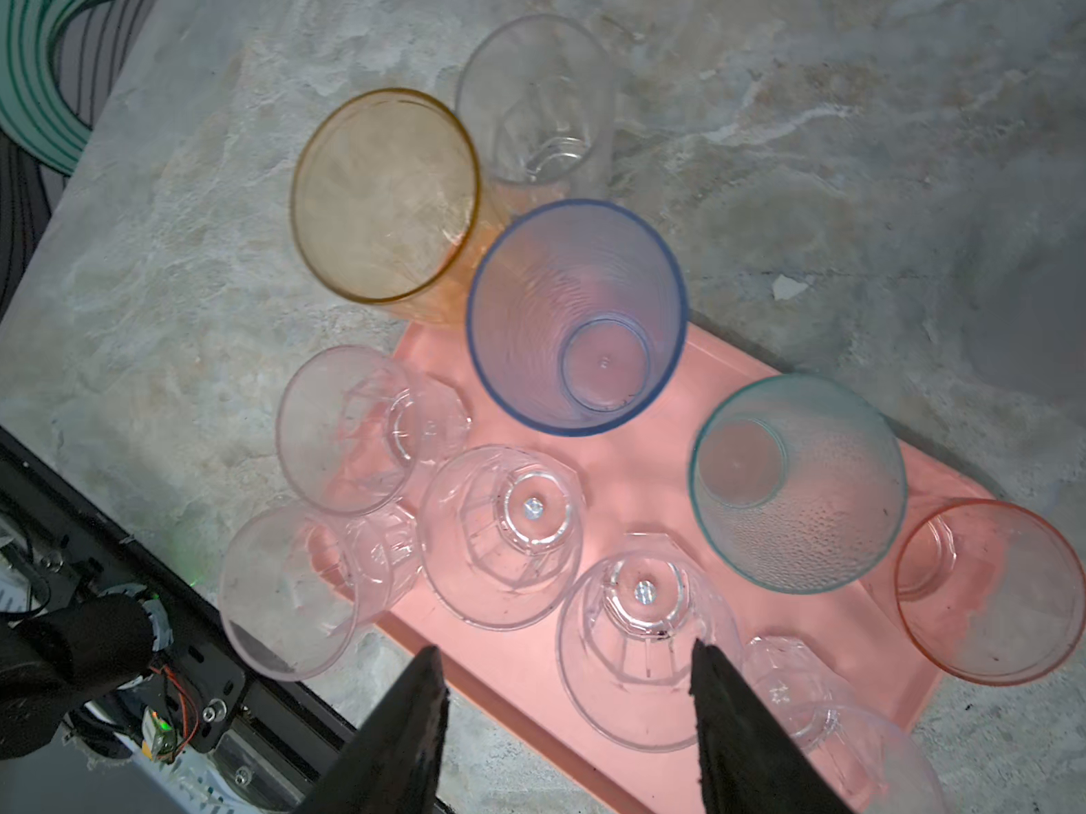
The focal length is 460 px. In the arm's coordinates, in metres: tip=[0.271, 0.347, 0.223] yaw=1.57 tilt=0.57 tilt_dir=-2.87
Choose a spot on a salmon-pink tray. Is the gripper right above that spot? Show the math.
Salmon-pink tray: at (632, 462)
Spot straight below the gripper: (616, 519)
Error right in the image ≈ 0.010 m
Error up in the image ≈ 0.035 m
Image right, in the arm's axes = (cos(yaw), sin(yaw)) = (cos(1.57), sin(1.57)) = (0.001, 1.000)
Image up, in the arm's axes = (-sin(yaw), cos(yaw)) = (-1.000, 0.001)
Move = error right * image right + error up * image up = 0.010 * (0.001, 1.000) + 0.035 * (-1.000, 0.001) = (-0.035, 0.010) m
New position = tip + move = (0.271, 0.347) + (-0.035, 0.010) = (0.236, 0.357) m
Length of the move = sqrt((-0.035)^2 + 0.010^2) = 0.036 m
Lined up (within 0.02 m)? 0.036 >= 0.02, so no
